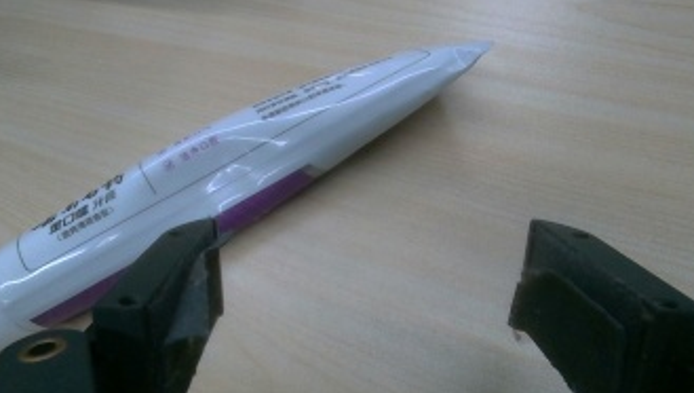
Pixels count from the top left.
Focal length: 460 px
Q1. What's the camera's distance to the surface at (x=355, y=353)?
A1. 0.133 m.

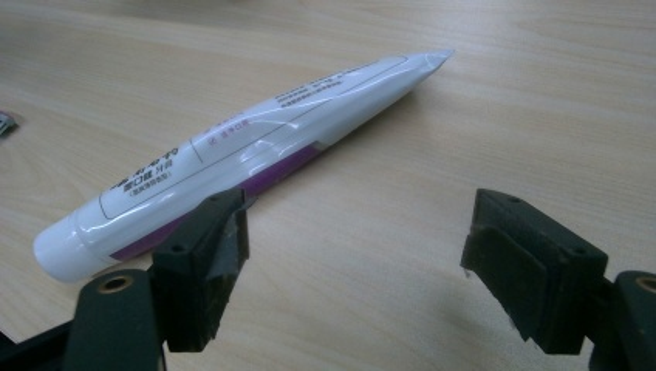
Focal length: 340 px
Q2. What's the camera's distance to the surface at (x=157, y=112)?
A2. 0.209 m.

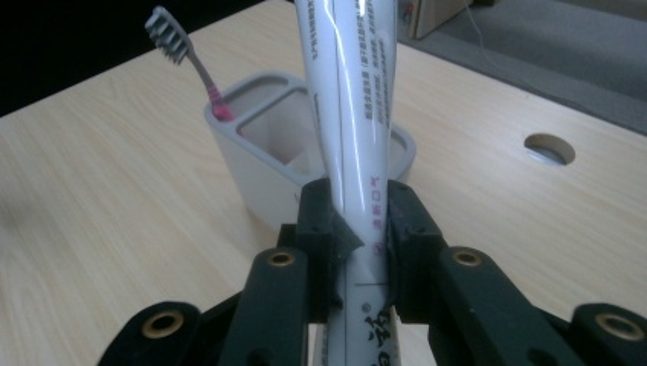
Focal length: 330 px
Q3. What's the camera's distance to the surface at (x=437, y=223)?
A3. 0.302 m.

